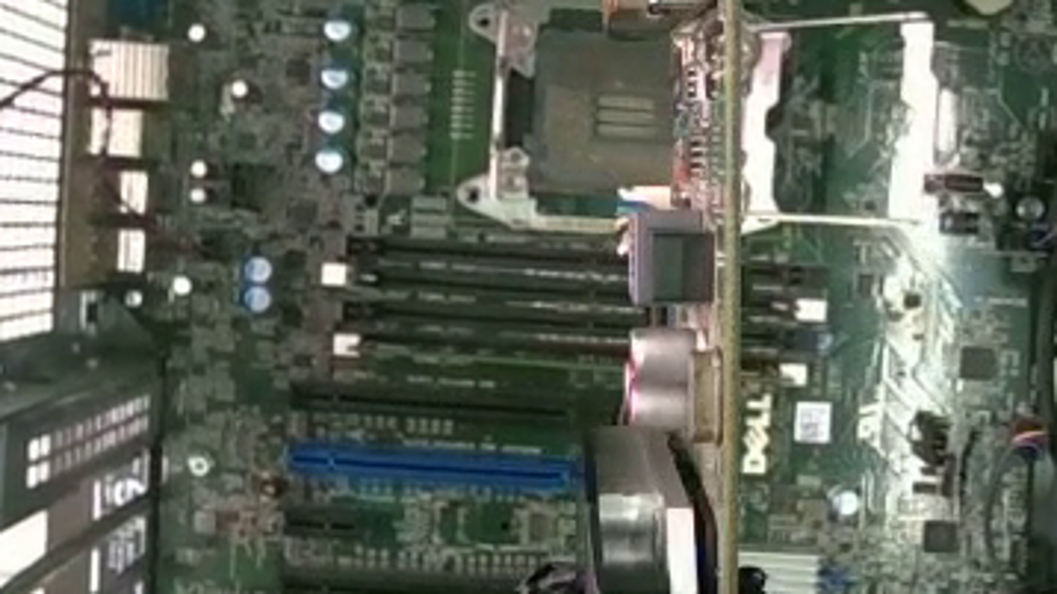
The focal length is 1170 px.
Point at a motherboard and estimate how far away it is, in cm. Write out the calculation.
Pixel: (400, 155)
Endpoints: (114, 285), (1035, 267)
Apparent size = √((1035 - 114)² + (285 - 267)²) = 921 px
Actual size ≈ 29.6 cm
Depth = focal length × actual size / apparent size = 1170 × 29.6 / 921 = 37.6 cm
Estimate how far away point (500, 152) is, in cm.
37.2
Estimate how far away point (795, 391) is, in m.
0.379
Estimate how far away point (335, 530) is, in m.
0.376
